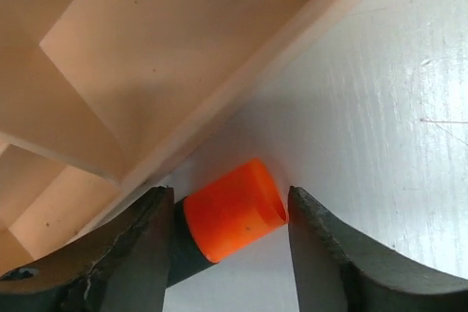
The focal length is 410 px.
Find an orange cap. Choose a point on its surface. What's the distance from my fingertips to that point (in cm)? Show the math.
Where the fingertips would meet: pixel (231, 196), depth ≈ 14.9 cm
Orange cap: pixel (233, 209), depth ≈ 14.2 cm
Ahead = object depth - fingertip depth = 14.2 - 14.9 = -0.7 cm
Right of the fingertips ≈ 0.1 cm
Down from the fingertips ≈ 0.3 cm
Straight-line distance = sqrt(ahead^2 + right^2 + down^2) = sqrt((-0.7)^2 + 0.1^2 + 0.3^2) = 0.8 cm
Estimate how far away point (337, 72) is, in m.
0.140
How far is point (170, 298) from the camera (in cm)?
18.0
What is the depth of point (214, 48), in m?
0.128
